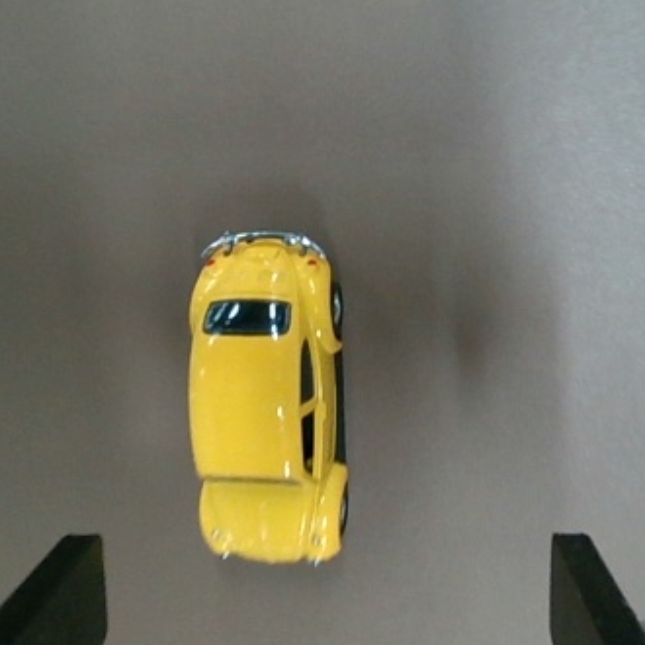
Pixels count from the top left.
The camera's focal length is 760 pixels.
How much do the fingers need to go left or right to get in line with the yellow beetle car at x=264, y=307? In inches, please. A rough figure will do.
Left 1 inch.
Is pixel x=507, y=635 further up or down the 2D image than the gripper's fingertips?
Pixel x=507, y=635 is further down in the 2D image.
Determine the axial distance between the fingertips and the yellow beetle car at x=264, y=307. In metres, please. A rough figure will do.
0.06 metres.
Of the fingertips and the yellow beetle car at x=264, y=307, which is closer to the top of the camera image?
The yellow beetle car at x=264, y=307 is nearer the top of the camera image than the fingertips.
